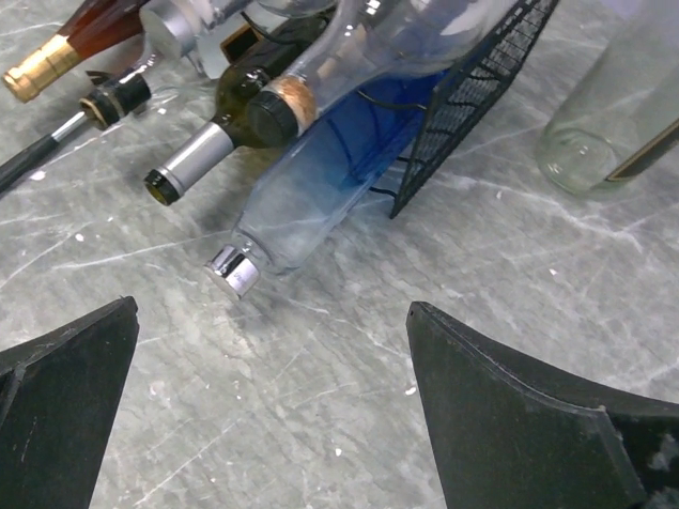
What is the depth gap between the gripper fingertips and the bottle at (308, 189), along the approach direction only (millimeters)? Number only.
153

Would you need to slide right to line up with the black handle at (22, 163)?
No

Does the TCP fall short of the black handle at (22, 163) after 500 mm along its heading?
No

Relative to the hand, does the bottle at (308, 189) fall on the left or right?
right

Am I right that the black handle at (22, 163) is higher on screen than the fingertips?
Yes

